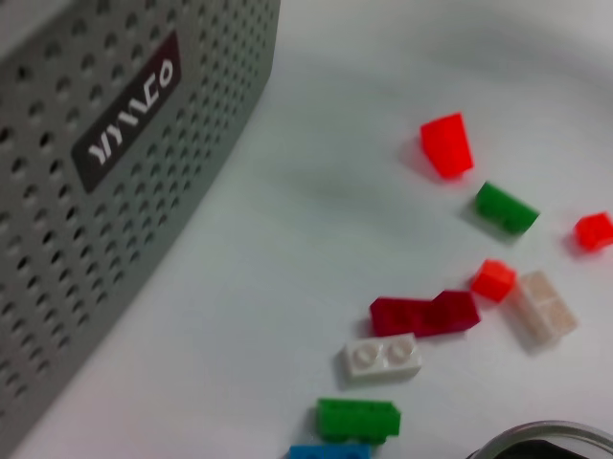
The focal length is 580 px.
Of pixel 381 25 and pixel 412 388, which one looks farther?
pixel 381 25

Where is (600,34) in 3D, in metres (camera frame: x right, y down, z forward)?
(0.220, -0.146, 0.431)

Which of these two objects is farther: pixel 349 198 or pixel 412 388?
pixel 349 198

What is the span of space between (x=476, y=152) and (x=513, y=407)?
154 mm

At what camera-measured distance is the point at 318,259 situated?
0.952 feet

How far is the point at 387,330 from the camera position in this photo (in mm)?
260

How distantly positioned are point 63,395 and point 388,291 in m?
0.151

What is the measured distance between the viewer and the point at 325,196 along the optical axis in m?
0.314

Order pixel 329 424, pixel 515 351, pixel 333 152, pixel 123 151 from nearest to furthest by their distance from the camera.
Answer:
1. pixel 123 151
2. pixel 329 424
3. pixel 515 351
4. pixel 333 152

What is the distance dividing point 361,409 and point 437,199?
135 millimetres

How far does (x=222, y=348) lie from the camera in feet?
0.843

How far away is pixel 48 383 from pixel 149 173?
0.084 m

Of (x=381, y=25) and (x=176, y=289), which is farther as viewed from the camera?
(x=381, y=25)

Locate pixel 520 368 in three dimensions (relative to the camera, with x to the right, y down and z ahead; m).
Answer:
(0.101, 0.062, 0.269)

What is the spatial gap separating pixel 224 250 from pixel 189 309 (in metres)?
0.036

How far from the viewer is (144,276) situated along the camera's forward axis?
9.97 inches

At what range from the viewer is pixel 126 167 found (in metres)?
0.197

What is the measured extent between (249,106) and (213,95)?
0.067 metres

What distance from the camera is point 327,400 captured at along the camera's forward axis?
240 mm

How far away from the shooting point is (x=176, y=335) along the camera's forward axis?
10.16 inches

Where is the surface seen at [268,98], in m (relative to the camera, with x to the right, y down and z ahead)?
(-0.019, -0.082, 0.352)

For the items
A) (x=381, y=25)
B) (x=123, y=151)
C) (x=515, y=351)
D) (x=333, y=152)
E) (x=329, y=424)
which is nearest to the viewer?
(x=123, y=151)

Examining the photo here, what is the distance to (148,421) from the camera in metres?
0.236
